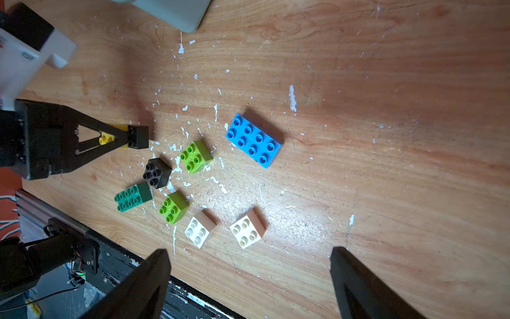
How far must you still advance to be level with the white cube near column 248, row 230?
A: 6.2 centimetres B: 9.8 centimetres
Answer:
B
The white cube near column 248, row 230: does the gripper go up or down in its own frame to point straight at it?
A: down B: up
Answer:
A
